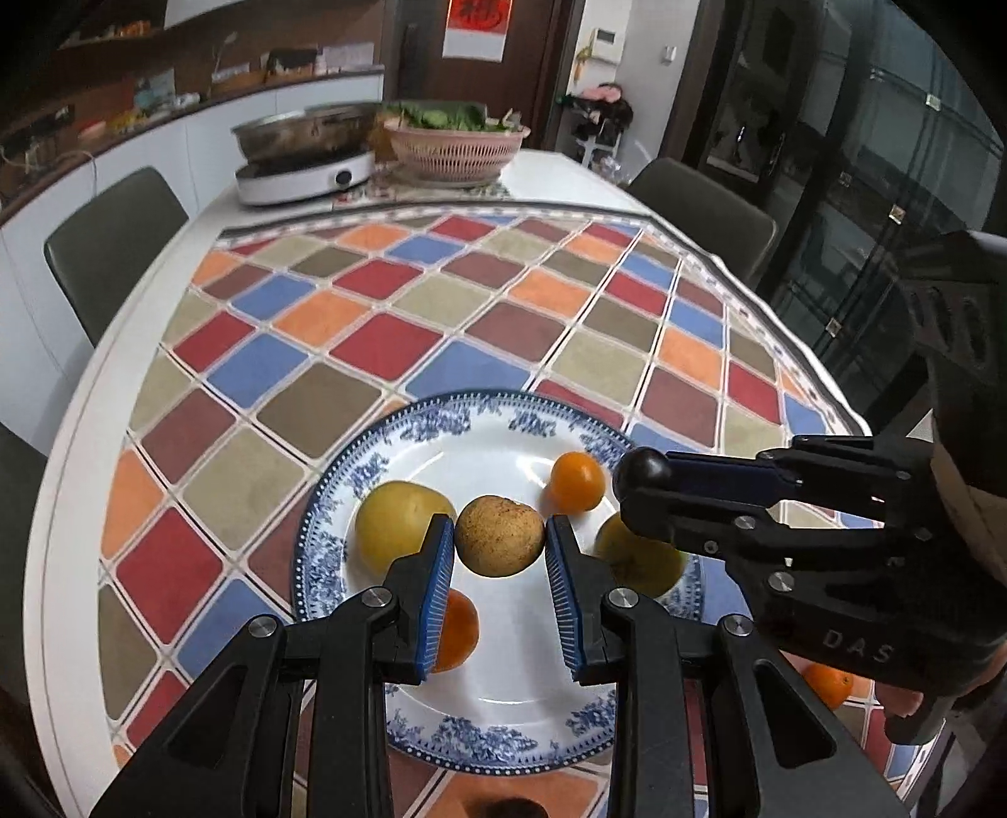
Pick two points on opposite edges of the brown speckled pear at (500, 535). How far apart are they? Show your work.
Physical span ≈ 2.5 cm
Endpoints: (500, 496), (500, 577)
Span in pixels = 577 − 496 = 81 px
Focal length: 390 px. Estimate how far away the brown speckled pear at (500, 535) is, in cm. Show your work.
Depth = focal length × physical span ÷ span in pixels = 390 × 2.5 ÷ 81 = 12.0 cm
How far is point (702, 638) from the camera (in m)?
0.07
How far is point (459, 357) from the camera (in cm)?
28.5
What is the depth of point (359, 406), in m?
0.24
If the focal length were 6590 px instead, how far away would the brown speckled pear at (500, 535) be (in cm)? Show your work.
Depth = focal length × physical span ÷ span in pixels = 6590 × 2.5 ÷ 81 = 203.4 cm
